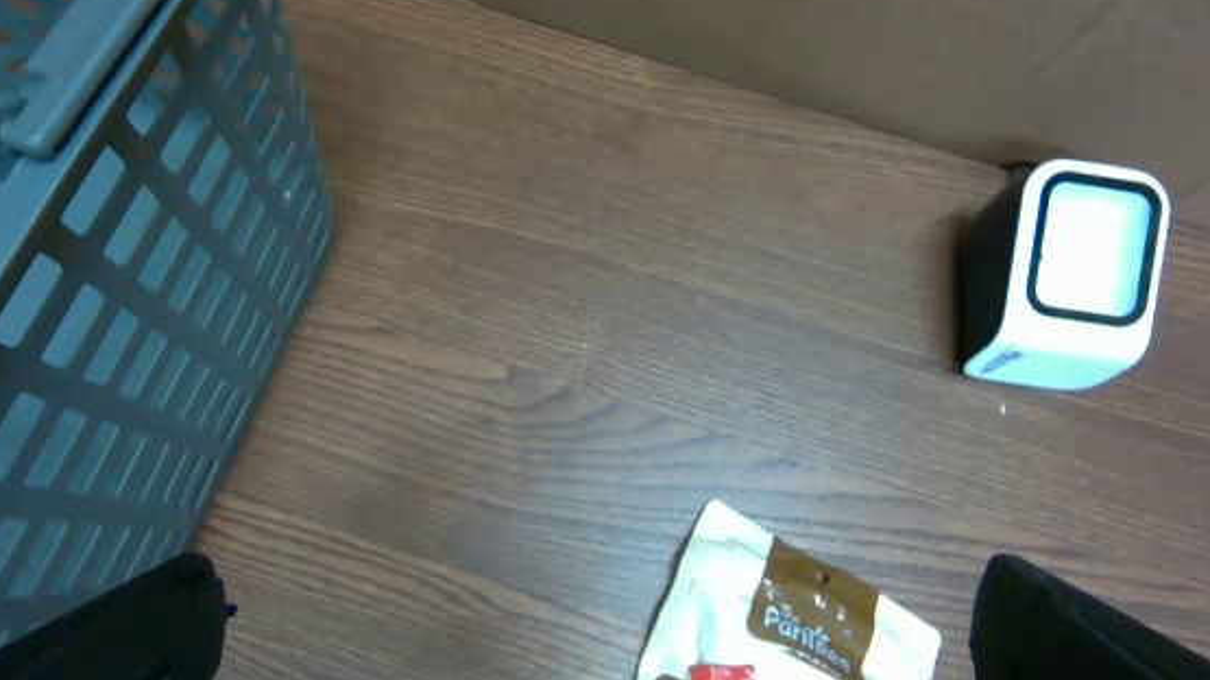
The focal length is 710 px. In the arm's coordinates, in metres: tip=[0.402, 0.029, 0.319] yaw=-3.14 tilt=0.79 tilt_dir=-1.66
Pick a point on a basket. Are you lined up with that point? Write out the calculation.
Basket: at (110, 214)
Spot straight below the gripper: (528, 587)
Error right in the picture ≈ -0.136 m
Error up in the picture ≈ 0.105 m
Picture right, in the arm's axes = (cos(yaw), sin(yaw)) = (cos(-3.14), sin(-3.14)) = (-1.000, -0.002)
Picture up, in the arm's axes = (-sin(yaw), cos(yaw)) = (0.002, -1.000)
Move = error right × picture right + error up × picture up = -0.136 × (-1.000, -0.002) + 0.105 × (0.002, -1.000) = (0.136, -0.105) m
Goal = tip + move = (0.402, 0.029) + (0.136, -0.105) = (0.538, -0.076) m
Length of the move = √(0.136² + (-0.105)²) = 0.172 m
Lined up (within 0.02 m)? 0.172 ≥ 0.02, so no
